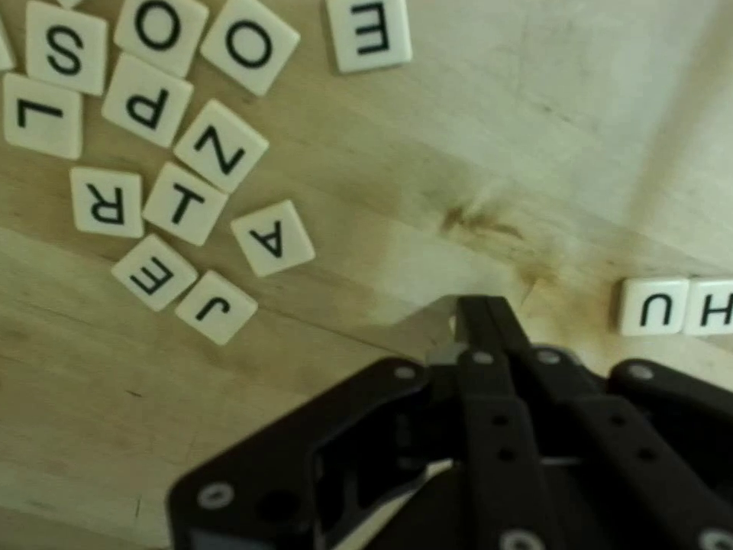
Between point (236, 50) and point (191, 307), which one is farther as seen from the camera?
point (191, 307)

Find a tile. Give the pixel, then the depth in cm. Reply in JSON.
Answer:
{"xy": [273, 240], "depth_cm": 16.1}

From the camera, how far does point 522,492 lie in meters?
0.08

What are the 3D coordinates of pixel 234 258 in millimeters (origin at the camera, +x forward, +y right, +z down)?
(168, -39, -5)

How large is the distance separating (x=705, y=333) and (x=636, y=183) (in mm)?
54

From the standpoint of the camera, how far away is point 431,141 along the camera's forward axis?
0.499 ft

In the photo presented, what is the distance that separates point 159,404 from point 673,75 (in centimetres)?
18.4

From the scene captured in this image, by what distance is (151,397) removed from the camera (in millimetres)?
192

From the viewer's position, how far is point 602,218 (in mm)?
160

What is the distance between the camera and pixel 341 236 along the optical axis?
6.48 inches

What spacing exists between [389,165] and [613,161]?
62 mm

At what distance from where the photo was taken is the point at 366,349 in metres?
0.18

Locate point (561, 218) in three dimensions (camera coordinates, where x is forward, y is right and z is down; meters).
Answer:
(0.161, 0.056, -0.016)

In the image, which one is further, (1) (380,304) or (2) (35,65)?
(1) (380,304)

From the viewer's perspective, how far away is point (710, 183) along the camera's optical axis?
0.509ft

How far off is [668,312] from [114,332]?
0.565 ft

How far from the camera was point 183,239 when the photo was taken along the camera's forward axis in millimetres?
165

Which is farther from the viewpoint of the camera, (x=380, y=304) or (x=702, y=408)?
(x=380, y=304)
